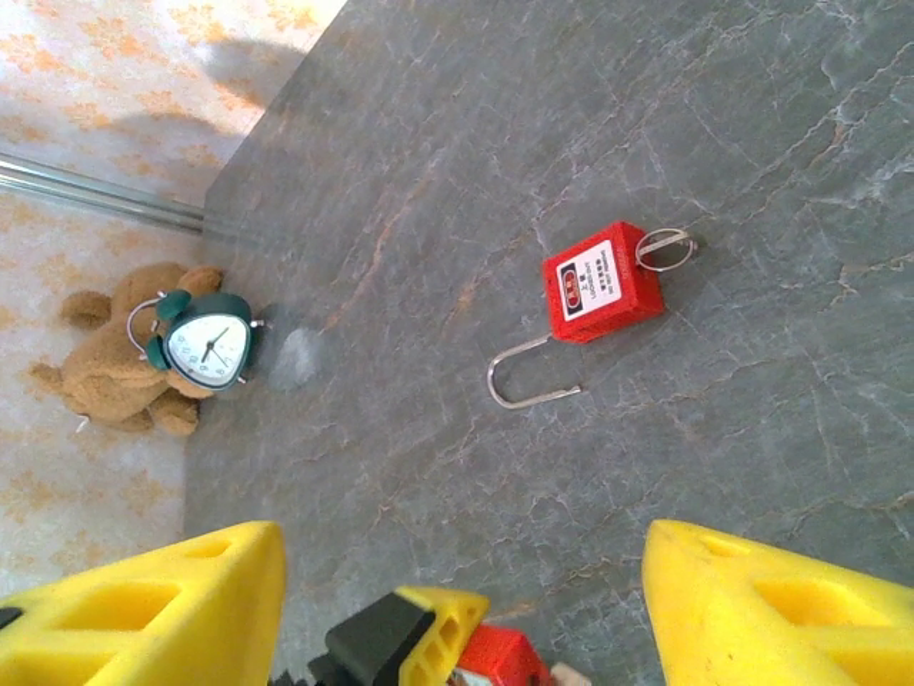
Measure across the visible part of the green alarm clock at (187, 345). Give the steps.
Physical span ≈ 7.8 cm
Edge pixels: (179, 373), (204, 296)
Span in the image = √((204 - 179)² + (373 - 296)²) = 81 px
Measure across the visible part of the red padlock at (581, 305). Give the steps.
Physical span ≈ 4.3 cm
Edge pixels: (543, 265), (608, 334)
Span in the image = √((608 - 543)² + (334 - 265)²) = 95 px
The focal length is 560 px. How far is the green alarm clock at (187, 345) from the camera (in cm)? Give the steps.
Depth = focal length · physical span / span in the image = 560 · 7.8 / 81 = 53.9 cm
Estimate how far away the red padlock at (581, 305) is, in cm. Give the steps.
Depth = focal length · physical span / span in the image = 560 · 4.3 / 95 = 25.3 cm
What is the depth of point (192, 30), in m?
0.545
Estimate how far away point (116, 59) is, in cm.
57.3
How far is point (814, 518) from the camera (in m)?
0.181
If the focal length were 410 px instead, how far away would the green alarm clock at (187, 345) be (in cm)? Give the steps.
Depth = focal length · physical span / span in the image = 410 · 7.8 / 81 = 39.5 cm
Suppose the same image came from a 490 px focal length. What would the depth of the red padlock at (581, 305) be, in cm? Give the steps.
Depth = focal length · physical span / span in the image = 490 · 4.3 / 95 = 22.2 cm
